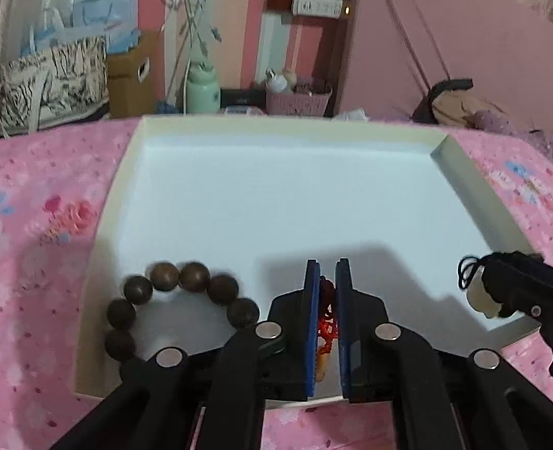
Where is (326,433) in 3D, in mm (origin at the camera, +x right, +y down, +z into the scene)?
(22, 114, 146)

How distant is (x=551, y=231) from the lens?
0.251 meters

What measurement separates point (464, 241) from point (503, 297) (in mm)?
135

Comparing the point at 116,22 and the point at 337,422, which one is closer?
the point at 337,422

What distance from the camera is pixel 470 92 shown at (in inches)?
34.45

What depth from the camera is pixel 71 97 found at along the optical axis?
45.6cm

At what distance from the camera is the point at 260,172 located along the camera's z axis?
278mm

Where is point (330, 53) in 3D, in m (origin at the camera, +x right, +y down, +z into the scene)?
(0.156, -0.535, 0.887)

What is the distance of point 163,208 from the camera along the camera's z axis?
0.241m

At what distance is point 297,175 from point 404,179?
10.9 centimetres

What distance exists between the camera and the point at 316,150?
1.006 feet

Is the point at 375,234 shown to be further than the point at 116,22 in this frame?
No

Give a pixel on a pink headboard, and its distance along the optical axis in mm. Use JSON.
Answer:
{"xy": [471, 34], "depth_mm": 758}

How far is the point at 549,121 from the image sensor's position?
40.52 inches

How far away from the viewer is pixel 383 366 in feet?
0.227

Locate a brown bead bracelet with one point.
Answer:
[172, 301]

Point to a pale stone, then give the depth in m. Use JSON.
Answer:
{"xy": [483, 301], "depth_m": 0.139}

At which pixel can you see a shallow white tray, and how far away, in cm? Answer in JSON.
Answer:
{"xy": [306, 193], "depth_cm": 26.8}

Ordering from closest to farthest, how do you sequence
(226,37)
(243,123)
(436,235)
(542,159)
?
1. (436,235)
2. (243,123)
3. (542,159)
4. (226,37)

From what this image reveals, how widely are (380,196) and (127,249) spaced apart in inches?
8.45

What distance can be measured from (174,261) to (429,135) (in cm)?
28.7
